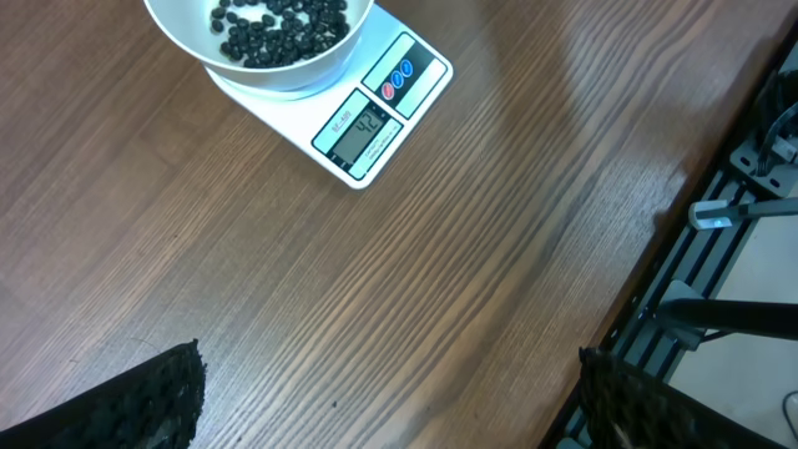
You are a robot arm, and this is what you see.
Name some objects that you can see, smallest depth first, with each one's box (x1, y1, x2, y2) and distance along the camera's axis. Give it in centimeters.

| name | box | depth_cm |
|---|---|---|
| white bowl | [145, 0, 374, 91] | 30.8 |
| white digital kitchen scale | [208, 5, 453, 190] | 35.8 |

